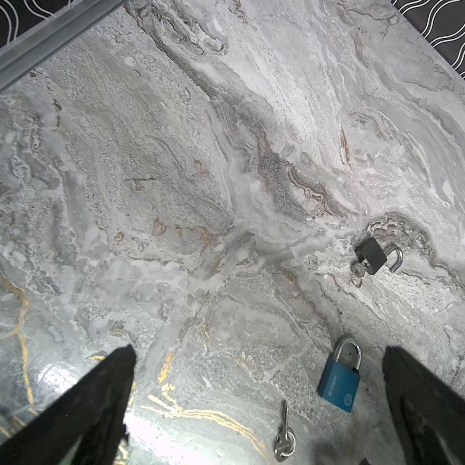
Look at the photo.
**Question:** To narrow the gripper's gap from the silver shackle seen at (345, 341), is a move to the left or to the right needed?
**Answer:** right

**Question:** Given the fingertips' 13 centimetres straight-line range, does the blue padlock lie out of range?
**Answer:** Yes.

